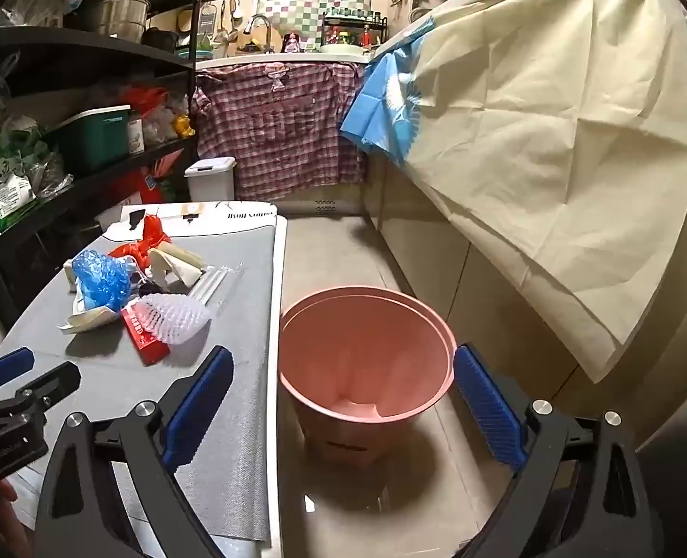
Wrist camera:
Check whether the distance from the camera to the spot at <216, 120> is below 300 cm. yep
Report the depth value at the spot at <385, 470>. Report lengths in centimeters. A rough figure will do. Roughly 45 cm from the viewpoint.
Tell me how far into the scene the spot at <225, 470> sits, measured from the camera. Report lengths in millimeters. The spot at <225, 470> sits about 174 mm away.
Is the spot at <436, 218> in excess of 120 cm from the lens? nope
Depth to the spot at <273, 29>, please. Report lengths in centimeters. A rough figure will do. 121 cm, roughly.
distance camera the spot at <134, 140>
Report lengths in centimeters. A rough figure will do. 65 cm, roughly.
